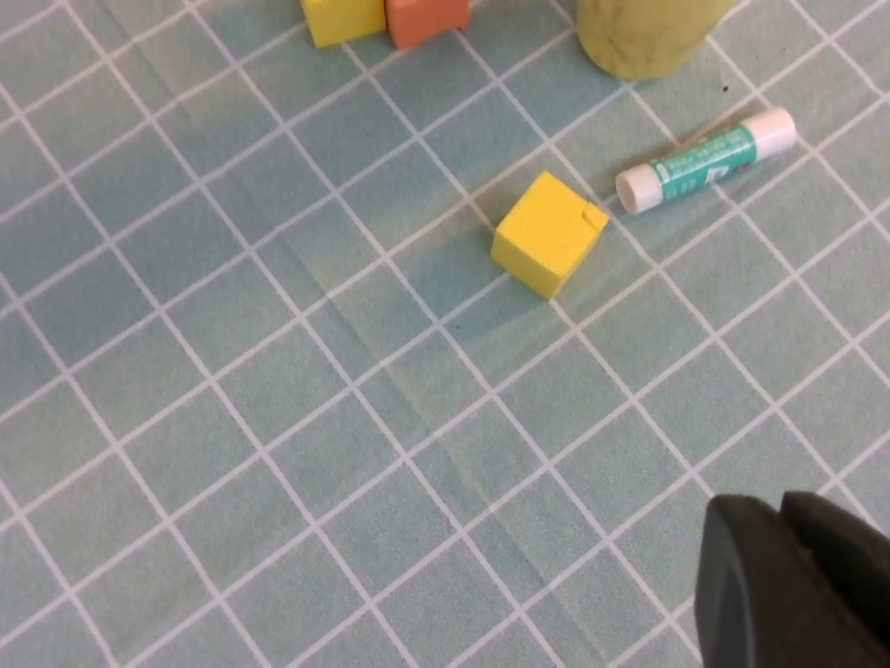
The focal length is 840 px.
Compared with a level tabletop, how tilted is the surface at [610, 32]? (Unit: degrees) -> 83
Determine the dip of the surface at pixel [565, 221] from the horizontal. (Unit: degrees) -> 1
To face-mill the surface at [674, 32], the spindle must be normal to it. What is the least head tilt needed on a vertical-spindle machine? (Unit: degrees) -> 82
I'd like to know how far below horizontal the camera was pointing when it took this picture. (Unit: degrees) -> 76
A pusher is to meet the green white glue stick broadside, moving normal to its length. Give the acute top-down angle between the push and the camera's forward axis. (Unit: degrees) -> 24
